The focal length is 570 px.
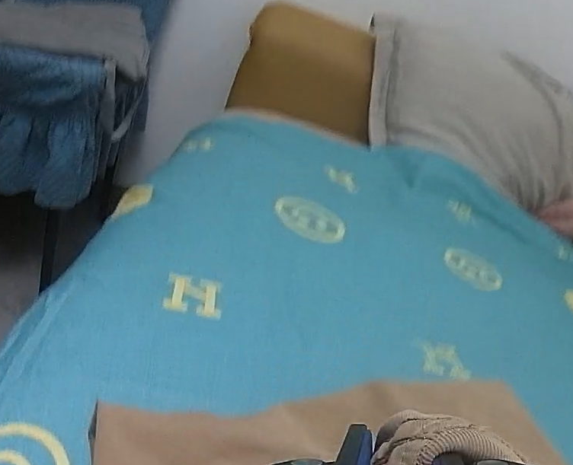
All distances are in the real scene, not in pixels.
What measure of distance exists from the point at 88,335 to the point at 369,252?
1.036 ft

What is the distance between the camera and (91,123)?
0.83m

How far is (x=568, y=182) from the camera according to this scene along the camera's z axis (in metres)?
0.95

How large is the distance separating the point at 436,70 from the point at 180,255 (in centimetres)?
64.8

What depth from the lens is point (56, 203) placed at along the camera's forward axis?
85.3 cm

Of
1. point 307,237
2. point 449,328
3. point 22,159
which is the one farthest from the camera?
point 22,159

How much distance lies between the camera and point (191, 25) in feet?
3.70

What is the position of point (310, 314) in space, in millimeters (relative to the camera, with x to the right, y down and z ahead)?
(19, 66, 453)

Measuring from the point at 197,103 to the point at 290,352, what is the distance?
2.899 feet

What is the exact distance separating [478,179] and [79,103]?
0.62 metres

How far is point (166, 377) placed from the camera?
13.61 inches

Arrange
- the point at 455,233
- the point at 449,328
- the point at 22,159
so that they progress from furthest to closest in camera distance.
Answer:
the point at 22,159 → the point at 455,233 → the point at 449,328

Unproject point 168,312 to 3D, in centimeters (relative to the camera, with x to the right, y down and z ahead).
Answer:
(-8.7, 5.6, 40.7)

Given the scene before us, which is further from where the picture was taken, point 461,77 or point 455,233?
point 461,77

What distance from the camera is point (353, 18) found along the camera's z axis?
3.555 ft

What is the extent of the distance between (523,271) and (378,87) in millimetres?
427

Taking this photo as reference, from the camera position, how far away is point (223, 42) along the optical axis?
1.13 metres

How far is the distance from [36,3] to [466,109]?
0.90m

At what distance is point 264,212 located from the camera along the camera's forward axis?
0.59 m

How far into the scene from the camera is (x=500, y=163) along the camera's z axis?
0.92 metres

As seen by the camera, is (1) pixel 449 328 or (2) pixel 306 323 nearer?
(2) pixel 306 323

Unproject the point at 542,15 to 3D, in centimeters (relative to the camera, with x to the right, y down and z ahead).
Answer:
(50.5, -47.0, 103.7)

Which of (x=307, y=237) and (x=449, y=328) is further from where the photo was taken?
(x=307, y=237)
